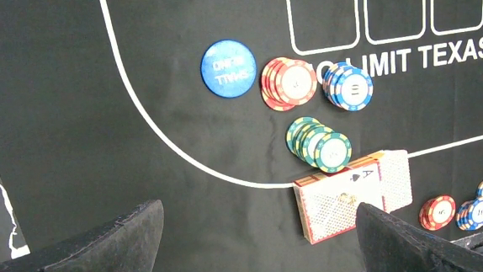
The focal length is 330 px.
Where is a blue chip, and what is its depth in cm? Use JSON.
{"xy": [229, 63], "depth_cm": 28.7}
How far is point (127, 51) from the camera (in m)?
0.266
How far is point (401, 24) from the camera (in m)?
0.331
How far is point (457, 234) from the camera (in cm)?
42.6
